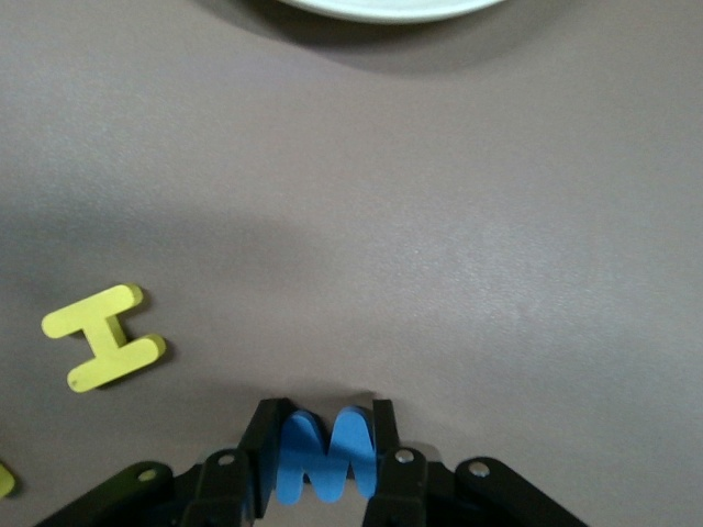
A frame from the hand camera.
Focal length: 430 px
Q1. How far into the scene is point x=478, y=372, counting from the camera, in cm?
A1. 16.8 cm.

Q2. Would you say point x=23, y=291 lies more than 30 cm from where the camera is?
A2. Nope.

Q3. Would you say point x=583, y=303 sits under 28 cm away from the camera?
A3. Yep.

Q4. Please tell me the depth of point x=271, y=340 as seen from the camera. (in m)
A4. 0.159 m.

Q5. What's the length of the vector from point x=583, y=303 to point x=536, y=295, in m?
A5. 0.021 m.

